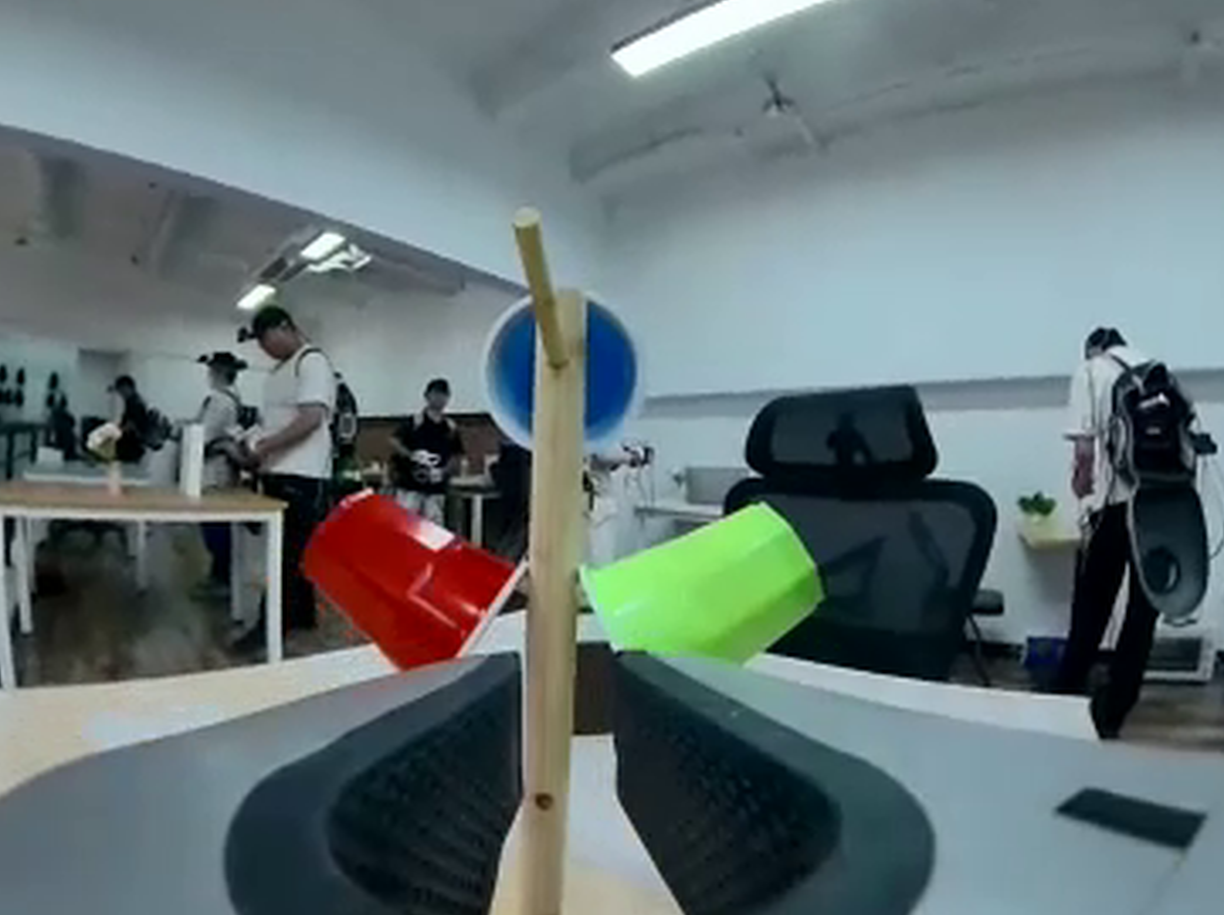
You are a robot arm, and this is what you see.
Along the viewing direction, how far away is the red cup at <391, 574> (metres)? It's 0.187 metres away.
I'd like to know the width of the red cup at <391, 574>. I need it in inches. Just about 2.1 inches.
